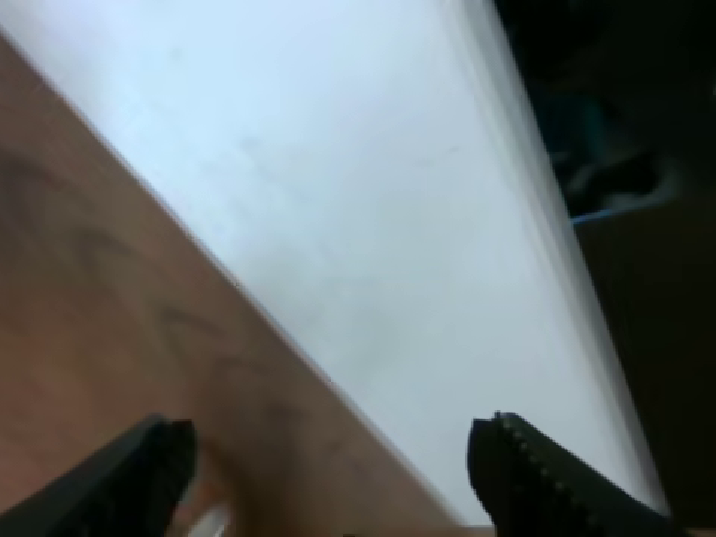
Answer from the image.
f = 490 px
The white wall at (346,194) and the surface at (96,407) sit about 30.2 centimeters from each other.
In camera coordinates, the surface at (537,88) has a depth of 46.1 centimeters.
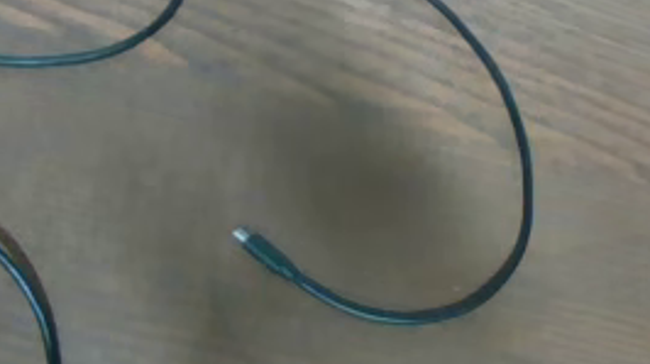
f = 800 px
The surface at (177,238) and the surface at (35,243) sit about 5.8 centimeters from each other.
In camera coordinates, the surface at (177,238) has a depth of 36.5 centimeters.
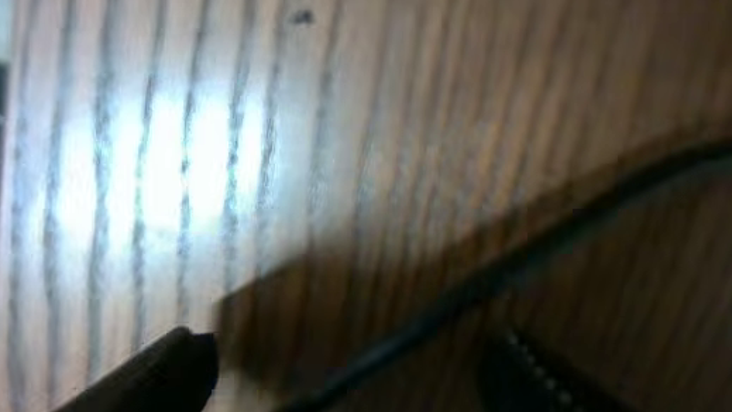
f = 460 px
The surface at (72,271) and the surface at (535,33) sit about 11.1 centimeters from each other.
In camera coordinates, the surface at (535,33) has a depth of 8.7 centimeters.
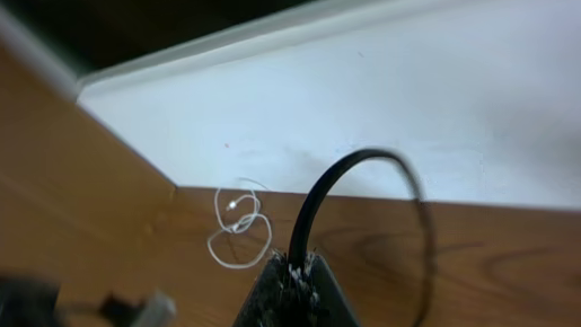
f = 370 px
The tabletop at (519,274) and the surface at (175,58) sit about 61.8 centimeters from each other.
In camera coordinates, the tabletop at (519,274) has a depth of 49.7 centimeters.
